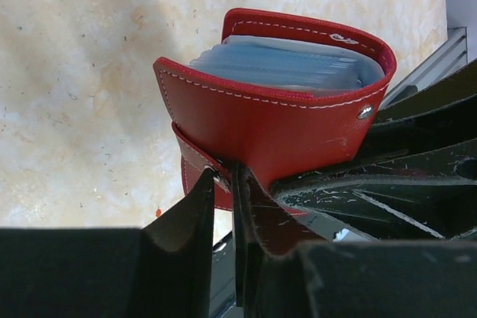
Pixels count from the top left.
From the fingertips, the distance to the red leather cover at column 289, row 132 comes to 3.9 cm.
